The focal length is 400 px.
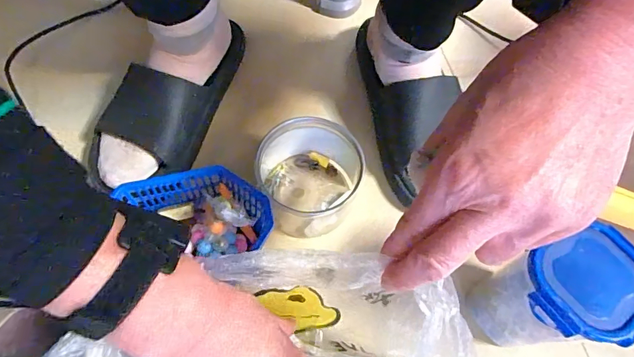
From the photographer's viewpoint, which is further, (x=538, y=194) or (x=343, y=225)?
(x=343, y=225)

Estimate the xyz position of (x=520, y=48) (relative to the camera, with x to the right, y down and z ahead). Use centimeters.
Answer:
(9.3, -6.0, 18.7)

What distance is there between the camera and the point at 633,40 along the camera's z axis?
16.4 centimetres

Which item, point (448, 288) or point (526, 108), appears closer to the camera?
point (526, 108)

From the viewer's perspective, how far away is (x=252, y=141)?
1.592 ft

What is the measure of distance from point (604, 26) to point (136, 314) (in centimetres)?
25.3

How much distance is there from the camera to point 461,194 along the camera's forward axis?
183 millimetres

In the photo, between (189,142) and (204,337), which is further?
(189,142)

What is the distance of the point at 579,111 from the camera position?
6.78 inches

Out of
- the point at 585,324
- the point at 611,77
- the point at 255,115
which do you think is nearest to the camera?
the point at 611,77

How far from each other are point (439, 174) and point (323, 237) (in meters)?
0.258

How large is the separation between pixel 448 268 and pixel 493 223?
0.105 ft

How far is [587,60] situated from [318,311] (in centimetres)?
25.6

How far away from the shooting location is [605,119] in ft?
0.572

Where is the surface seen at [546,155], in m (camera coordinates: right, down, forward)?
(0.097, -0.010, 0.174)

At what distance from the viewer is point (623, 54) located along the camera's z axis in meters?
0.166

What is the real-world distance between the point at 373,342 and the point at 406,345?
0.033 metres

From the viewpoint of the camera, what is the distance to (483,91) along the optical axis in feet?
0.628

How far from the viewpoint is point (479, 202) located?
181mm

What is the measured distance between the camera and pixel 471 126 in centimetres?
18.4

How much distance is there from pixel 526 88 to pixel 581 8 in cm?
3.9

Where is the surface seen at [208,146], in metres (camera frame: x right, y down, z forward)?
(-0.127, -0.037, 0.469)

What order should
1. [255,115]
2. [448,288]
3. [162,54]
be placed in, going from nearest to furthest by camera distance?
[448,288]
[162,54]
[255,115]
